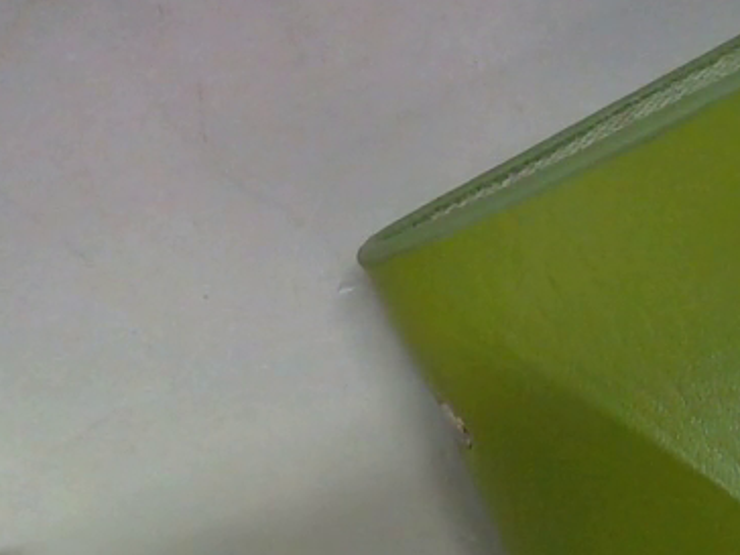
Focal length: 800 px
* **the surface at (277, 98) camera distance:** 93 mm
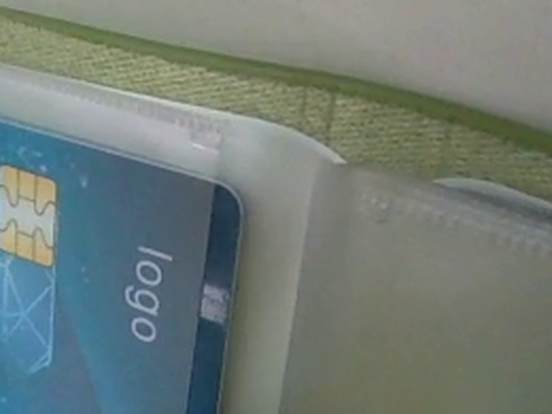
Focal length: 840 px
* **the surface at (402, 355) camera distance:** 85 mm
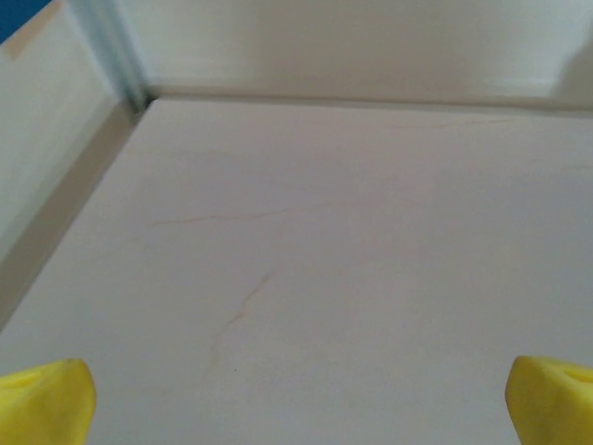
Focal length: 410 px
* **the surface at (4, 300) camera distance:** 349 mm
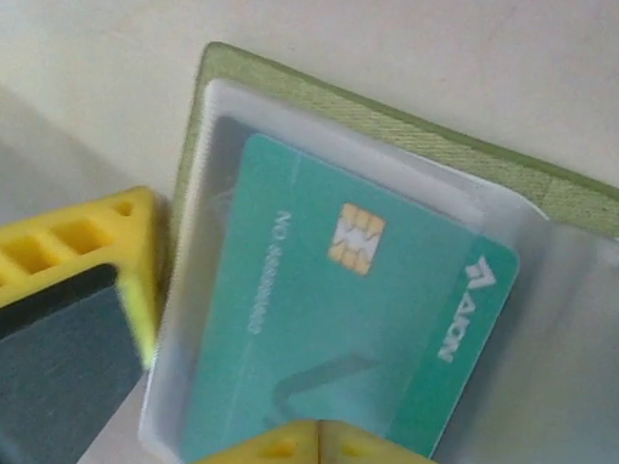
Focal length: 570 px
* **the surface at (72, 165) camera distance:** 164 mm
